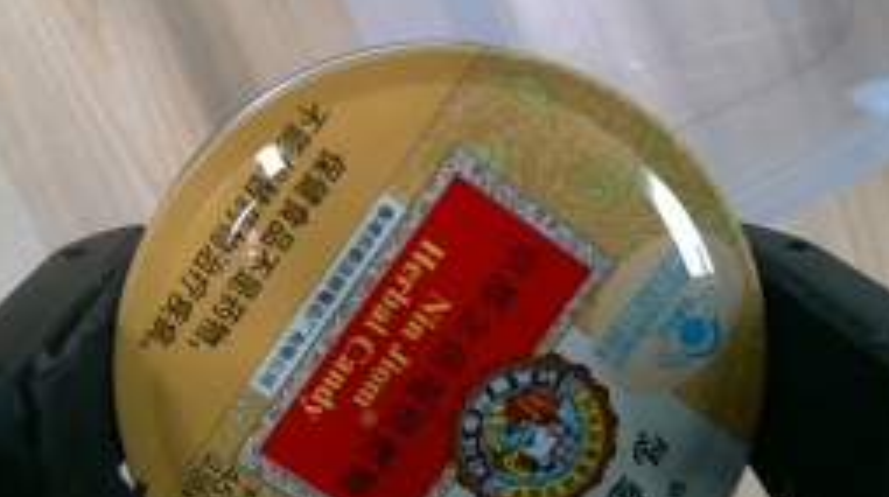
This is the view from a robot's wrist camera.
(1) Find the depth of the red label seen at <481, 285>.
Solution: 0.077 m
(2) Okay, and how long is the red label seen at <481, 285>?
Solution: 0.034 m
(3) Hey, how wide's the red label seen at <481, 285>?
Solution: 0.014 m
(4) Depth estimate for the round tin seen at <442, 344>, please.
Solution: 0.077 m
